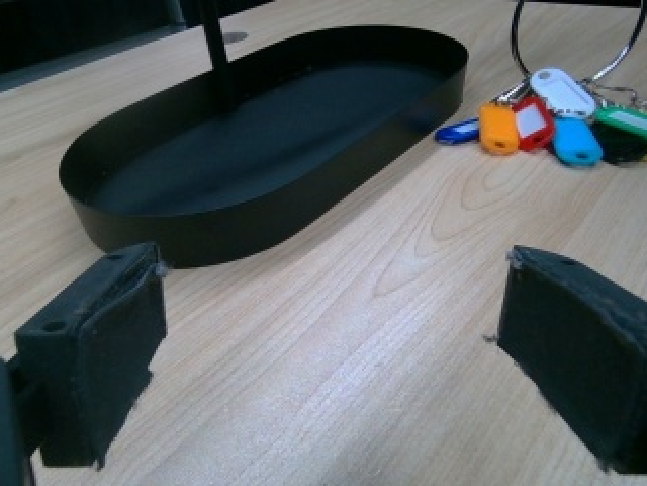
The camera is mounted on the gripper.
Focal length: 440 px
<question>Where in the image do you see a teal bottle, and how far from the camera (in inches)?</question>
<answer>No teal bottle in view, so I can't say.</answer>
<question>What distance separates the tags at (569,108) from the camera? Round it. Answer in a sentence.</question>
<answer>As far as I can tell, the tags at (569,108) are 11 inches from the camera.</answer>
